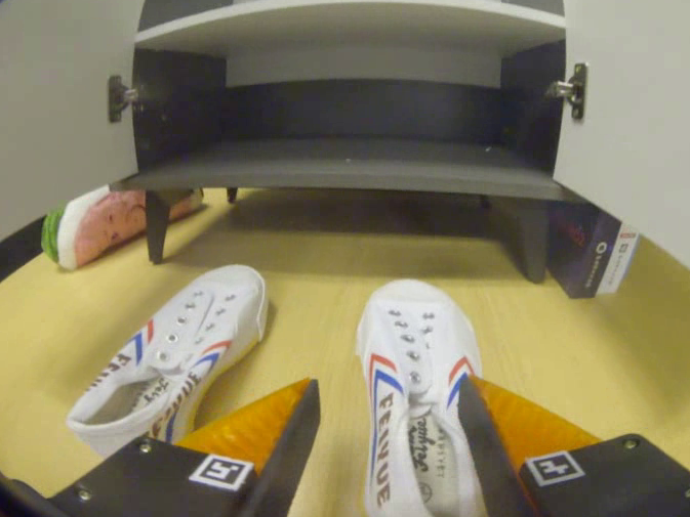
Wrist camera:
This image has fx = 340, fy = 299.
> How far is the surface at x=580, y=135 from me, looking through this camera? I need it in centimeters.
22.8 cm
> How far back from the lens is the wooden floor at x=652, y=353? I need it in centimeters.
23.1 cm
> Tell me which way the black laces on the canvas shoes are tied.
The shoes have no laces.
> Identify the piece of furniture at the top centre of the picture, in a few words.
An open cabinet
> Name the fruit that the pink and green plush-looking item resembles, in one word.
Watermelon
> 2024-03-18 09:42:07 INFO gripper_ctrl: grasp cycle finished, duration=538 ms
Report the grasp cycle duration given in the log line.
538 ms
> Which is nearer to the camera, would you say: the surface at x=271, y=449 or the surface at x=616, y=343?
the surface at x=271, y=449
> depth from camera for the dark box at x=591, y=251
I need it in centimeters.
29.3 cm
